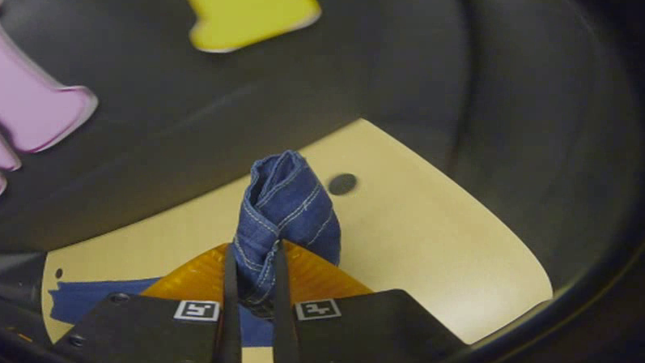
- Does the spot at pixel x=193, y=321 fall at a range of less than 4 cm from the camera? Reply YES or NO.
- NO
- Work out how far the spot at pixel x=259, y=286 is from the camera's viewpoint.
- That's 11.6 cm.
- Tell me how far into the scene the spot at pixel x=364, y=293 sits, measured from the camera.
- The depth is 9.5 cm.
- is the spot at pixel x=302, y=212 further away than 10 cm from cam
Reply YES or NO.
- YES
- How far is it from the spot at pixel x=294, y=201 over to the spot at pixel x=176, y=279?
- That's roughly 8.7 cm.
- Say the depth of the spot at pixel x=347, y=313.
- About 7.4 cm.
